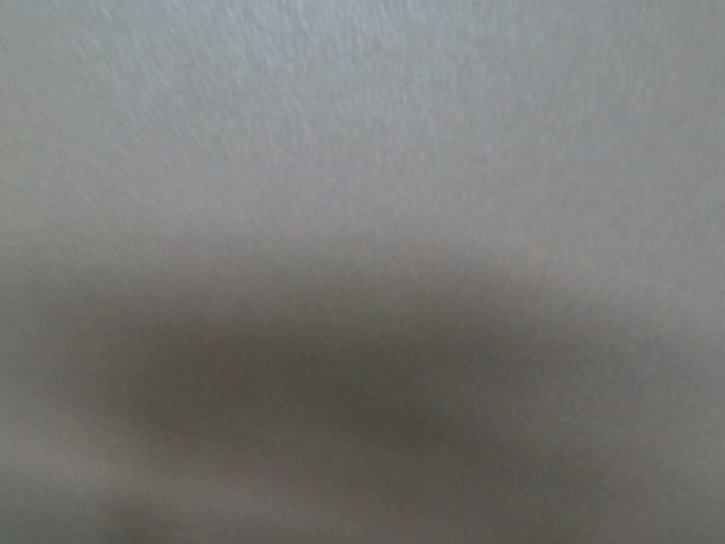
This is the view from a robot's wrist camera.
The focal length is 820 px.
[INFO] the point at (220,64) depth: 0.147 m.
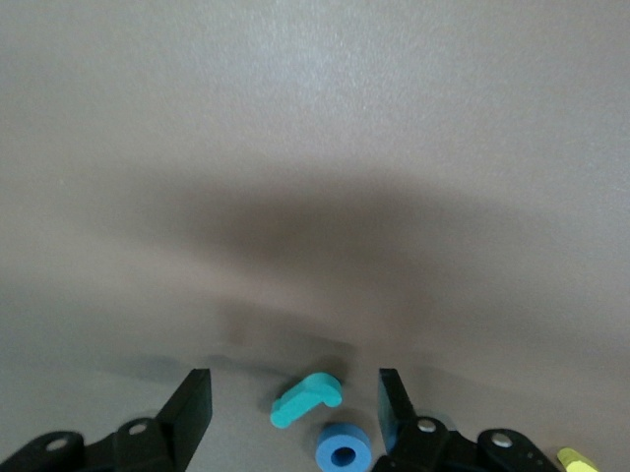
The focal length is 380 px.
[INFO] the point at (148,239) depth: 0.154 m.
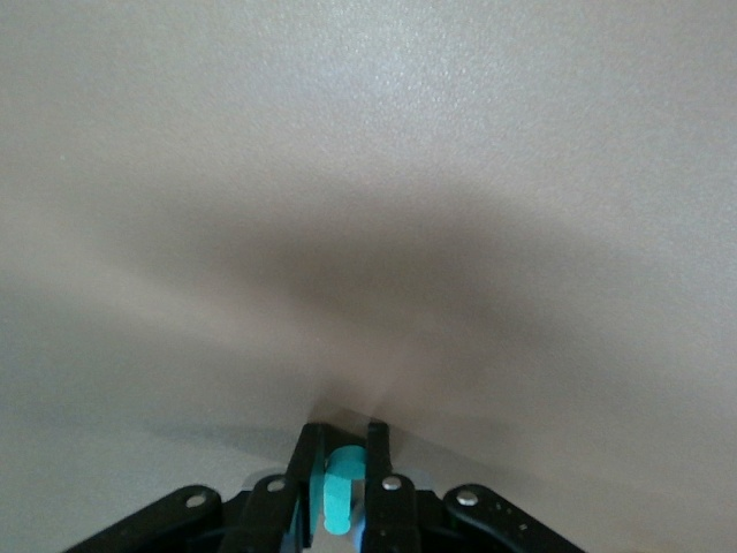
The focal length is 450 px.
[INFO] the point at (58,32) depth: 0.126 m.
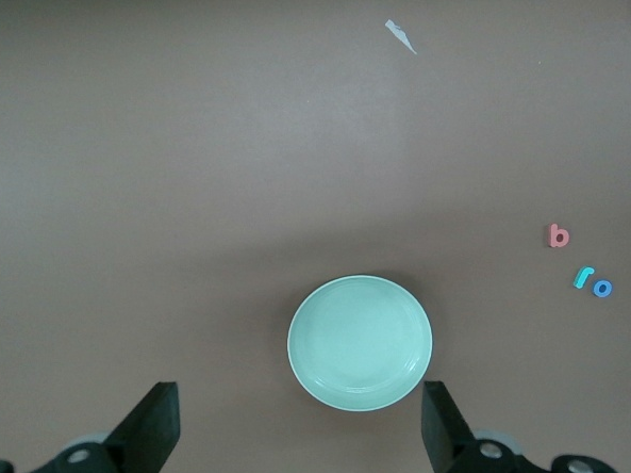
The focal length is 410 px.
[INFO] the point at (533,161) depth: 0.540 m.
